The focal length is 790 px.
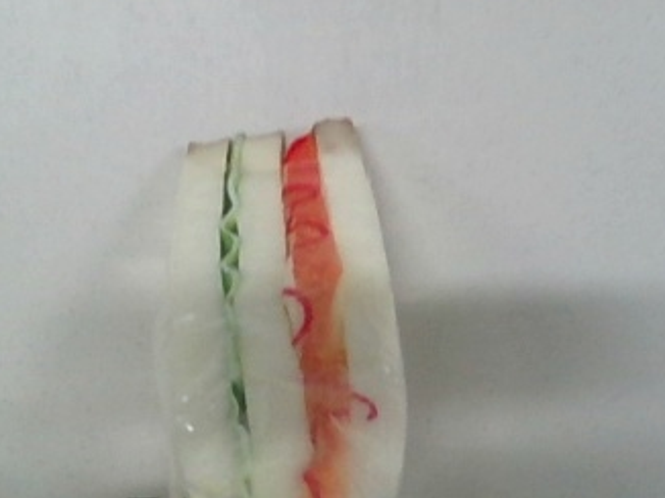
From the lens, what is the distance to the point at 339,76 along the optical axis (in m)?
0.217

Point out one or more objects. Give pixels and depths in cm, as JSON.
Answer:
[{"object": "sandwich", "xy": [282, 435], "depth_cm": 15.5}]

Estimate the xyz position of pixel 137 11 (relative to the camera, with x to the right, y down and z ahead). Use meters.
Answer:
(-0.051, -0.062, 0.212)

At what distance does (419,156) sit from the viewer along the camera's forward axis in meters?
0.221

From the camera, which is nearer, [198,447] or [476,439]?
[198,447]

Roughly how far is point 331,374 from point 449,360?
76 mm

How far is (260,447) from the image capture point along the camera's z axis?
15.4cm

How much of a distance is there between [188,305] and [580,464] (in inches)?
5.33

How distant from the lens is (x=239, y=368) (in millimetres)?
158

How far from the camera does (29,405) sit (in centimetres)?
21.8

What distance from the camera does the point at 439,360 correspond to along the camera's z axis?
8.90 inches

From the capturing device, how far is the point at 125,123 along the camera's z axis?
21.4cm

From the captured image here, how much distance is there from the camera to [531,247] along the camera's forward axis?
22.5 cm

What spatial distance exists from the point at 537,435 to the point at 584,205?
6.9 cm

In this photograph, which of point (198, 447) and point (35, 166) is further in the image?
point (35, 166)

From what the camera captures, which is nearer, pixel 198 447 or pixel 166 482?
pixel 198 447

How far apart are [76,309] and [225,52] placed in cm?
8.0

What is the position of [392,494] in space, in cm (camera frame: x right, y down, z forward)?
(1.2, 4.9, 15.4)
